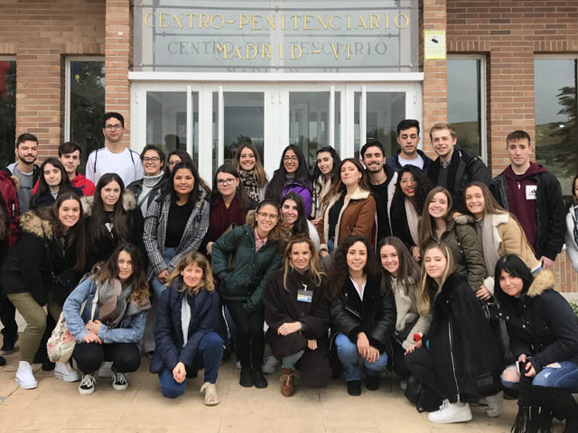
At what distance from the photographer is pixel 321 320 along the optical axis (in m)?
4.35

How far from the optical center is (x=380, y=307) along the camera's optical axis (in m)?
4.32

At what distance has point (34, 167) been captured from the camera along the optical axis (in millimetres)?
5432

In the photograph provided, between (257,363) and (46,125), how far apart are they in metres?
5.29

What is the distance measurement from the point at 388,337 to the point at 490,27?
5506mm

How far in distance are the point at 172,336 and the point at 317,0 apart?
15.4ft

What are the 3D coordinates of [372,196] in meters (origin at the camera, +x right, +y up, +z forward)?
(0.74, 0.18, 4.86)

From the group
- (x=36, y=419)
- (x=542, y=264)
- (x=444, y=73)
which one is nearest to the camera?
(x=36, y=419)

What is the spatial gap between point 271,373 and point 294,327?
713 millimetres

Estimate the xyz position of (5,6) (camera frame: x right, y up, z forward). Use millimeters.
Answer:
(-4056, 3009, 7971)

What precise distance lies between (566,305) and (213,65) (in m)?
5.02

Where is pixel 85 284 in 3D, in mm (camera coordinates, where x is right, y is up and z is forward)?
(-1618, -542, 4410)

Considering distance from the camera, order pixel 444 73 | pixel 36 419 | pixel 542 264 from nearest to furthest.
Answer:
pixel 36 419
pixel 542 264
pixel 444 73

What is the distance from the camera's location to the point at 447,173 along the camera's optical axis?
4.92m

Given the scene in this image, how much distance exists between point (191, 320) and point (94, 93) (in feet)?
17.0

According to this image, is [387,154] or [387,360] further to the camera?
[387,154]

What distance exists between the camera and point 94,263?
15.8 ft

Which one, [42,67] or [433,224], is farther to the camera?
[42,67]

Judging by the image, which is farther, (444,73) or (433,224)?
(444,73)

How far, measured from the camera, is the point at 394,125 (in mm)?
7018

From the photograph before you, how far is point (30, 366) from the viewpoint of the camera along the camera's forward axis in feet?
15.0

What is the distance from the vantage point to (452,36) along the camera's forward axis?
25.7 ft

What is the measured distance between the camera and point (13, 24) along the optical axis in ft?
26.2
